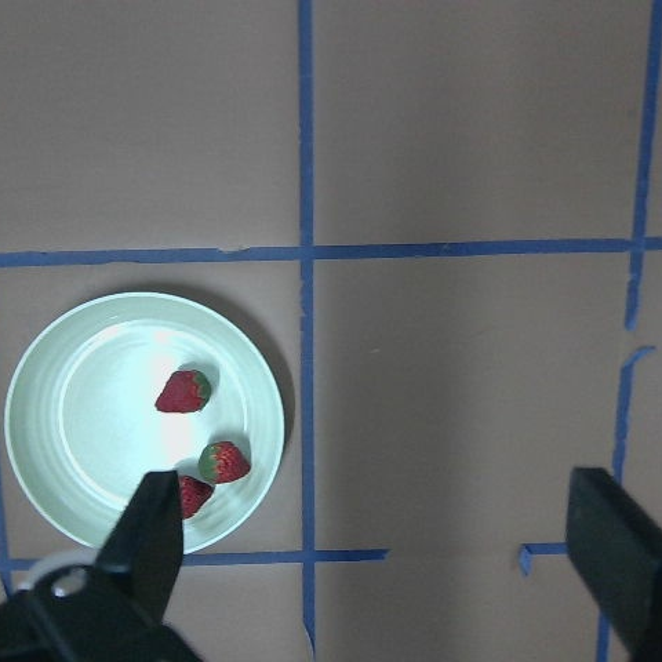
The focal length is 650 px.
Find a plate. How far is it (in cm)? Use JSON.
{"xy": [87, 433], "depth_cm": 47.5}
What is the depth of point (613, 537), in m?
0.122
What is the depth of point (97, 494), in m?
0.483
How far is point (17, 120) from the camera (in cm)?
44.0
